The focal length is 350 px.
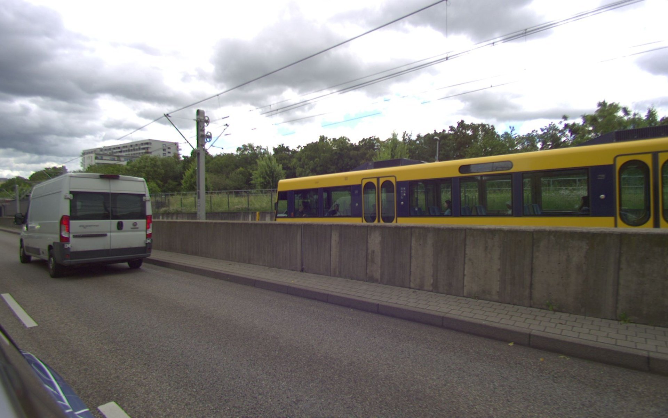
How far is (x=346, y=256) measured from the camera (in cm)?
667

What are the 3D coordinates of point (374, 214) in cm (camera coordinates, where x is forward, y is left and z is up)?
(1231, -163, -23)

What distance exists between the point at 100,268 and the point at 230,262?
2.97m

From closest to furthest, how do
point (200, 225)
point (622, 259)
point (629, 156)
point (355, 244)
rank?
point (622, 259)
point (355, 244)
point (629, 156)
point (200, 225)

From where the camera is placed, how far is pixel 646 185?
8.94m

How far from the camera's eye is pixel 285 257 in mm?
7875

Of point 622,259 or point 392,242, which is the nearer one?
point 622,259

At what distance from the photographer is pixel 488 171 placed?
9.86 m

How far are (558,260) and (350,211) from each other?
31.4 ft

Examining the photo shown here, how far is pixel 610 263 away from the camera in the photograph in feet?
13.4

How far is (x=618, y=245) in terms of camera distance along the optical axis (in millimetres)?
4027

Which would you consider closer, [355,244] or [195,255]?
[355,244]

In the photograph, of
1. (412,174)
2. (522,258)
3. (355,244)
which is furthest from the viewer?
(412,174)

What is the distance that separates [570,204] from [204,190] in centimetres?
1698

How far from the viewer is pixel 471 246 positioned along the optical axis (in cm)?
514

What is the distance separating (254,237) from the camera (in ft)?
28.4

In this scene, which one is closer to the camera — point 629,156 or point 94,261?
point 94,261

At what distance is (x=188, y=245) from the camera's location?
10834 millimetres

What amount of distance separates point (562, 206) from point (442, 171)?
3286 mm

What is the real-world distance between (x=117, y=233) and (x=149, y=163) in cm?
7466

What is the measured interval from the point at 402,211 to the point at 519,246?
30.5 feet

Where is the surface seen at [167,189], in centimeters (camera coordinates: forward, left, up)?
(832, 386, 43)

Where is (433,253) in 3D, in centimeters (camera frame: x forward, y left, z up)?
(553, -167, -70)
